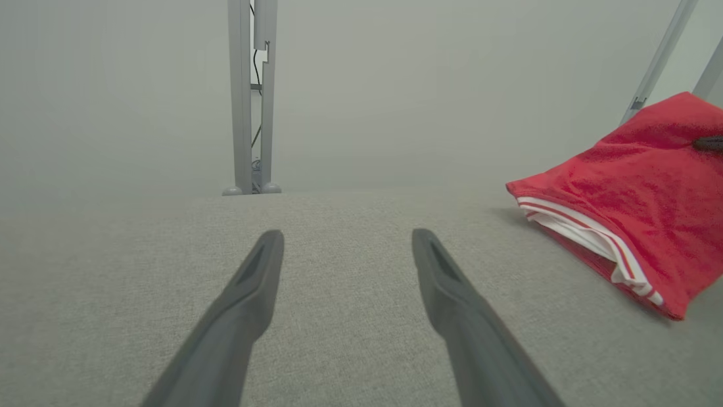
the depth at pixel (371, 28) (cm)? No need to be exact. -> ~58 centimeters
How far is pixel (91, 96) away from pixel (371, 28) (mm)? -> ~455 millimeters
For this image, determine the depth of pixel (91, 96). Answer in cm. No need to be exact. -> ~45 centimeters
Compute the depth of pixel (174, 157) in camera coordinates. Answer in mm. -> ~535 millimeters
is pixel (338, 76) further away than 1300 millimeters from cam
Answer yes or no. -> no
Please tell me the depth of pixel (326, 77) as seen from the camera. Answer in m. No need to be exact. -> ~0.59 meters
